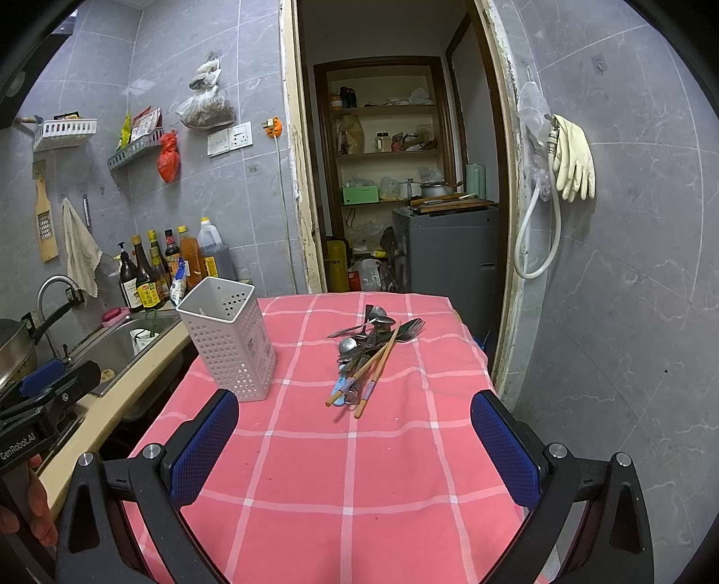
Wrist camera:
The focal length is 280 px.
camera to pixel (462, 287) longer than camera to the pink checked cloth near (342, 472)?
yes

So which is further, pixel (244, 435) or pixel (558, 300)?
pixel (558, 300)

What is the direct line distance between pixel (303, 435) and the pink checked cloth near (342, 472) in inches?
2.9 inches

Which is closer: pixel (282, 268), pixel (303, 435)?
pixel (303, 435)

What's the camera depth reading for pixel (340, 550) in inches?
6.9 inches

